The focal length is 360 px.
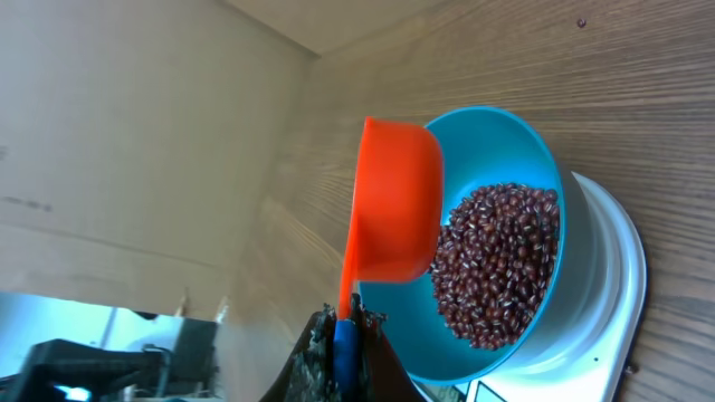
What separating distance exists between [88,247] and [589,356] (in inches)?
38.36

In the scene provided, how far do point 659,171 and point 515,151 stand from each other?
0.277 feet

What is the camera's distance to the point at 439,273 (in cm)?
28.5

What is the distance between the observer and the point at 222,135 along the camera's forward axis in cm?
88.3

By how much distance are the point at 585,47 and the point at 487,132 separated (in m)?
0.137

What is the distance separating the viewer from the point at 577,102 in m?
0.281

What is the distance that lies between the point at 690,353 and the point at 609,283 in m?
0.050

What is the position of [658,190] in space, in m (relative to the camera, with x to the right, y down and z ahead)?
(0.185, -0.006, 0.218)

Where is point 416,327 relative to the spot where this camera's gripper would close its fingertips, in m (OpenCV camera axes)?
(0.045, 0.057, 0.166)

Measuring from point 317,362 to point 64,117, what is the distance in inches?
36.22

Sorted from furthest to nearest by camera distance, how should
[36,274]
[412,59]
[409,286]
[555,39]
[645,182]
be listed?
[36,274] → [412,59] → [555,39] → [409,286] → [645,182]

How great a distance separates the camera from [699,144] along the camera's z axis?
0.208 m

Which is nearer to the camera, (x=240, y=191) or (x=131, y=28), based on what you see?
(x=131, y=28)

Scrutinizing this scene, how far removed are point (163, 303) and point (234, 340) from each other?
23.7 cm

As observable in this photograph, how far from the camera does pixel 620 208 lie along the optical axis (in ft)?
0.713

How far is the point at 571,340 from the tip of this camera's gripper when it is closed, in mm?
166

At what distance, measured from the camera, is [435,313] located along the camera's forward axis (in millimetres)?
276

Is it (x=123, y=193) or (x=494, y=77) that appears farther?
(x=123, y=193)

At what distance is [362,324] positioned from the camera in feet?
0.270

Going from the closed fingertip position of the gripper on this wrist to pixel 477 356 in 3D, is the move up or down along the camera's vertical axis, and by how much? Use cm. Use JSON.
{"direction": "down", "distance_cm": 6.5}

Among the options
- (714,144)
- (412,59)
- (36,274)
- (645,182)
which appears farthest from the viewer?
(36,274)

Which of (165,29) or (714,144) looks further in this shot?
(165,29)

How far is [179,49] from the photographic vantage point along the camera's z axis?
0.783 meters

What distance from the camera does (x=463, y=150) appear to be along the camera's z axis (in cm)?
26.6

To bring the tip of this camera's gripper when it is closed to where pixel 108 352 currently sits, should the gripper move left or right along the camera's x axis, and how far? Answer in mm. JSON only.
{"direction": "left", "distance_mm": 188}

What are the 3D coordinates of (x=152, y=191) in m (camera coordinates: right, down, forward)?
(-0.477, -0.019, 0.852)

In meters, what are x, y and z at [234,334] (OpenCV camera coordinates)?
(-0.285, 0.320, 0.855)
